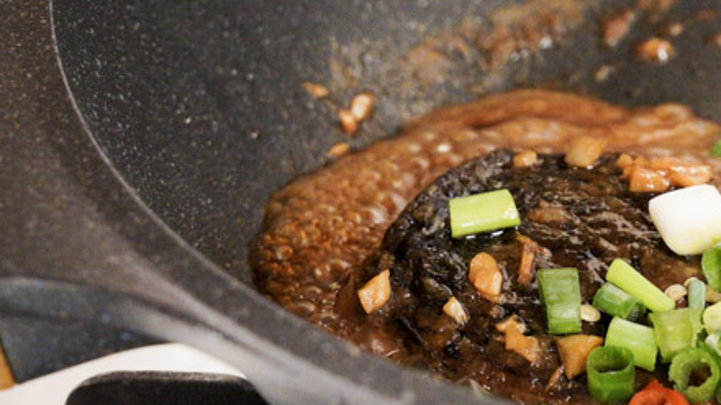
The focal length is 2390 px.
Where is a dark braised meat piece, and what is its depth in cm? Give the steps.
Pixel: (507, 264)
Endpoints: (369, 313), (646, 205)
Apparent span = sqrt((646 - 369)**2 + (313 - 205)**2) = 297 px
Real span ~ 5.8 cm
Depth = focal length * real span / apparent span = 2390 * 5.8 / 297 = 46.7 cm
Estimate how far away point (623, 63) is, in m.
0.554
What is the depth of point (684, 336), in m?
0.442
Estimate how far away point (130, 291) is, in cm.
35.6
